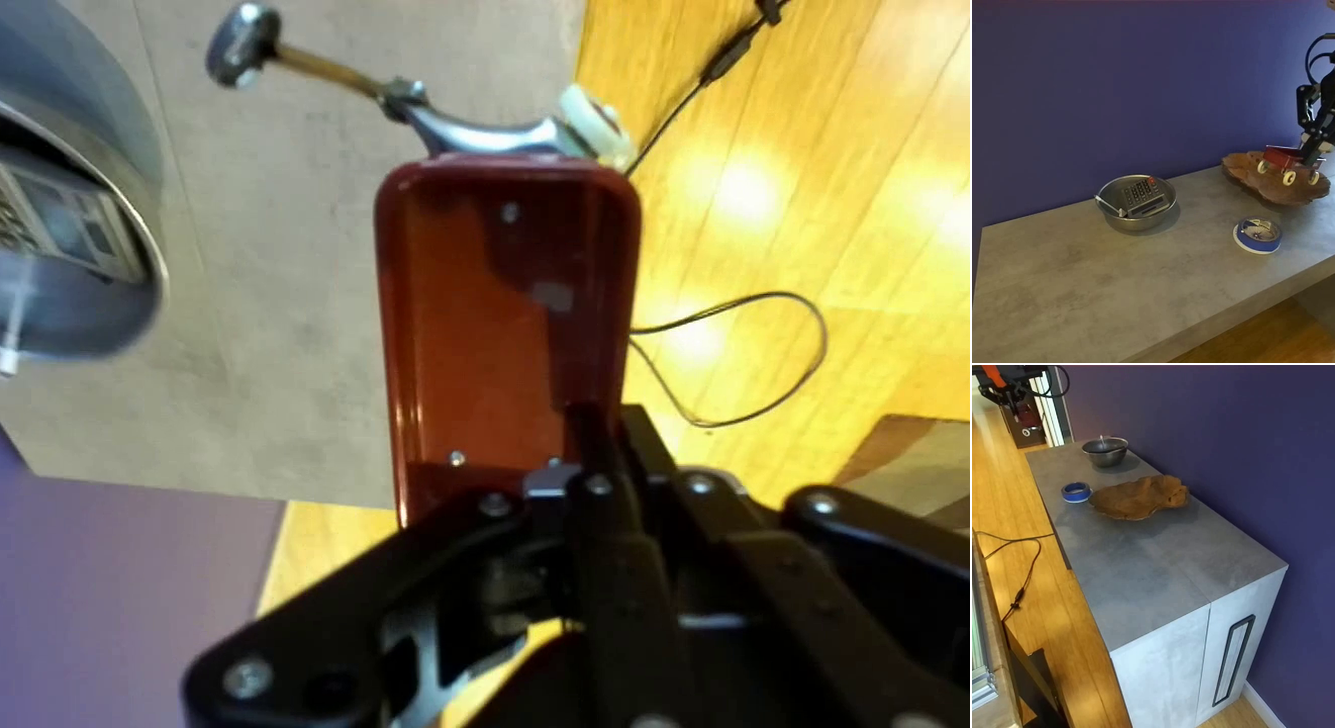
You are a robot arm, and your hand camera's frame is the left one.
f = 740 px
**What depth would a depth sensor at the camera report for the red wagon at (468, 323), in centimetres? Reply in plain English.**
The camera depth at the red wagon at (468, 323) is 17.0 cm.

**Out of pixel (326, 238) and pixel (637, 427), which one is the farther away? Reply in plain English.**
In this photo, of pixel (326, 238) and pixel (637, 427), the more distant one is pixel (326, 238).

**Please determine how far apart pixel (223, 335) and the red wagon at (468, 323) are. In centimetres, please. Reply in plain English.**
Straight-line distance, pixel (223, 335) to the red wagon at (468, 323): 43.2 cm.

**Please identify which of pixel (421, 406) and pixel (811, 584) is nearest the camera. Reply in plain English.**
When pixel (421, 406) and pixel (811, 584) are compared by distance to the camera, the closer is pixel (811, 584).

**Find the distance between pixel (60, 564) and the camera. In centimetres, please. Reply in plain English.**
The estimated depth of pixel (60, 564) from the camera is 81.3 cm.

**Pixel (933, 68) and pixel (223, 335): which of them is farther from the lens? Reply in plain English.**
As for pixel (933, 68) and pixel (223, 335), the farther away is pixel (933, 68).

**How far would I have to move to get from pixel (421, 406) to pixel (637, 427) in a straight line, in centimetres? Reply in plain English.**
distance from pixel (421, 406) to pixel (637, 427) is roughly 5.5 cm

**Tell me the distance between pixel (933, 68) and pixel (60, 564). In centimetres, please. Reply in plain English.**
The distance of pixel (933, 68) from pixel (60, 564) is about 140.6 cm.

